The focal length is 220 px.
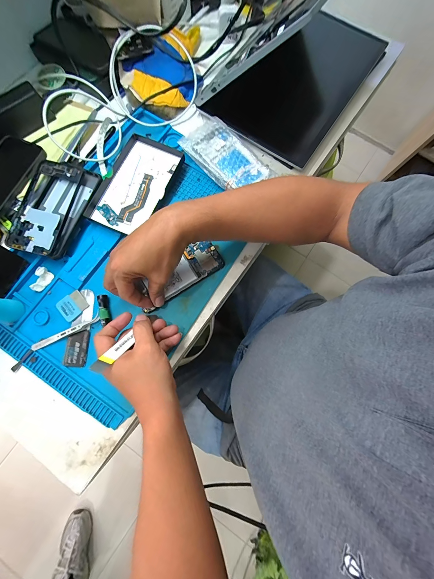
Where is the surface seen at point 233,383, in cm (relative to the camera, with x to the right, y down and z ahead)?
(3.1, 17.4, 41.1)

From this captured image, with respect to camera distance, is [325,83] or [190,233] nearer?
[190,233]

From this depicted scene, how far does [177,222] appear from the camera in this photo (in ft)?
0.87

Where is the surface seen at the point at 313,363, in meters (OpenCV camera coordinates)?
(0.121, 0.093, 0.280)

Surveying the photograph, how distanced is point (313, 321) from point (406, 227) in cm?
16.8

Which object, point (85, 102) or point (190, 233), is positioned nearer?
point (190, 233)

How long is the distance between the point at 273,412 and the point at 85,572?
4.133 ft

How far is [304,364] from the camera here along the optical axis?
0.28 meters

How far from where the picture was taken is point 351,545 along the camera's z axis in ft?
0.51

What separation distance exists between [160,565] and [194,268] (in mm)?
336

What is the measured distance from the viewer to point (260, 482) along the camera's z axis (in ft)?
0.82

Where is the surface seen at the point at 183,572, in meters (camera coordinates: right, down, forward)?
(-0.032, 0.266, 0.210)

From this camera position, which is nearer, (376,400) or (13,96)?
(376,400)

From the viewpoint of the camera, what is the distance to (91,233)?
15.04 inches

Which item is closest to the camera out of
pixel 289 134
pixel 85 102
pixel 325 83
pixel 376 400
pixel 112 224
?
pixel 376 400

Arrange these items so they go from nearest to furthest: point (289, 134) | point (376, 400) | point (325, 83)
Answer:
point (376, 400) < point (325, 83) < point (289, 134)

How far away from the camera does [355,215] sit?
272mm

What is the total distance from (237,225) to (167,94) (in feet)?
1.11

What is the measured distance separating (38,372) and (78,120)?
444mm

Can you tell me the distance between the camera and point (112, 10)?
1.254ft

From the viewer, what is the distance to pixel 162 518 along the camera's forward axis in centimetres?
22.4

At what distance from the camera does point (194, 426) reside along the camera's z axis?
0.49 metres

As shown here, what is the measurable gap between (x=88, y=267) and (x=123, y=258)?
136 mm
